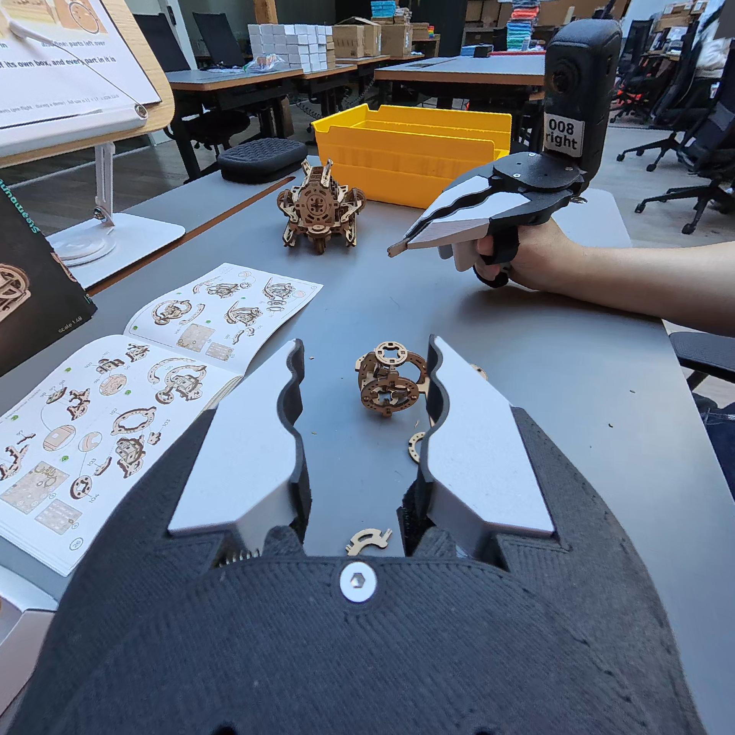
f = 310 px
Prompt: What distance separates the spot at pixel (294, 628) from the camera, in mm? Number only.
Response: 45

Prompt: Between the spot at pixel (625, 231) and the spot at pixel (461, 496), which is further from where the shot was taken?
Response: spot at pixel (625, 231)

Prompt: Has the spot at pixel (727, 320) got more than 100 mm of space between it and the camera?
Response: yes

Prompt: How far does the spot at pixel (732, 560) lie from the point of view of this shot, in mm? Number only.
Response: 172

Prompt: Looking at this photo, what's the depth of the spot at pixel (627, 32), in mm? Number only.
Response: 4539

